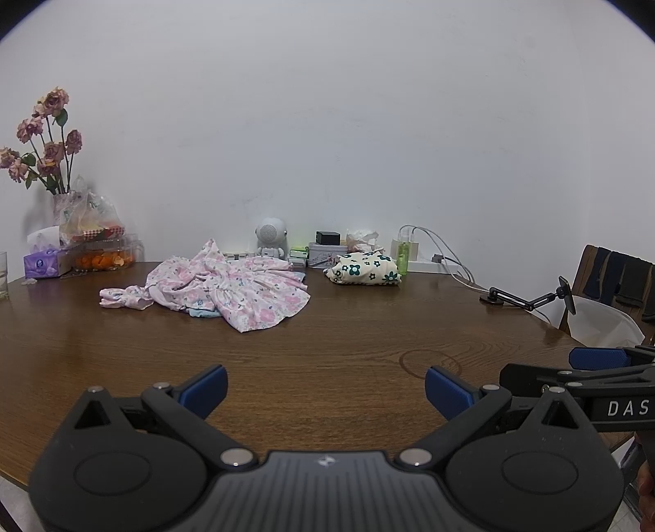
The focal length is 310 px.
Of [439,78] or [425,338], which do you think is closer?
[425,338]

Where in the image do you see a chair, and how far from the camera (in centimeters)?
[583,281], 73.9 centimeters

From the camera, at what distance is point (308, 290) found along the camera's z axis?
2.037 ft

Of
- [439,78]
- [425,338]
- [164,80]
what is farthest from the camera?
[439,78]

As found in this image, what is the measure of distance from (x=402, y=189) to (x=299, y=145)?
0.329m

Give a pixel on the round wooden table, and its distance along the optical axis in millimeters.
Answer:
(348, 348), 386 millimeters

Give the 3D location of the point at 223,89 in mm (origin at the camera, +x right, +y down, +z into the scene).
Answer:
(-307, -607, 709)

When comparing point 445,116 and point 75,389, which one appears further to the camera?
point 445,116

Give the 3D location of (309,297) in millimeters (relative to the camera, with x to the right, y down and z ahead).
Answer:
(-34, 2, 559)

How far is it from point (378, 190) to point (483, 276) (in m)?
0.471

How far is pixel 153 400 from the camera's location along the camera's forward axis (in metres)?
0.080

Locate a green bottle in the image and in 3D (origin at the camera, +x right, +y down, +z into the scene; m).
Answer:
(402, 254), at (0.207, -0.116, 0.825)

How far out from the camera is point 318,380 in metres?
0.311

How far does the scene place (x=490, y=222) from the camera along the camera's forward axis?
35.74 inches

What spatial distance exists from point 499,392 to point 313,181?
0.831m

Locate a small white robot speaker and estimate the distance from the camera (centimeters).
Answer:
(270, 237), 80.0 centimeters

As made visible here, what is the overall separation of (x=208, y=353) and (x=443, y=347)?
1.012ft

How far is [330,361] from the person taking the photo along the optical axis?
13.88 inches

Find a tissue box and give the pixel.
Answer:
(47, 264)

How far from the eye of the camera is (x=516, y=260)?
37.72 inches

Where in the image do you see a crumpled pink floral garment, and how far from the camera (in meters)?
(221, 287), 0.479 meters

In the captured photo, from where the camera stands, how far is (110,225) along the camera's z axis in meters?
0.693

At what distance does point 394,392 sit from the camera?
29.6 cm
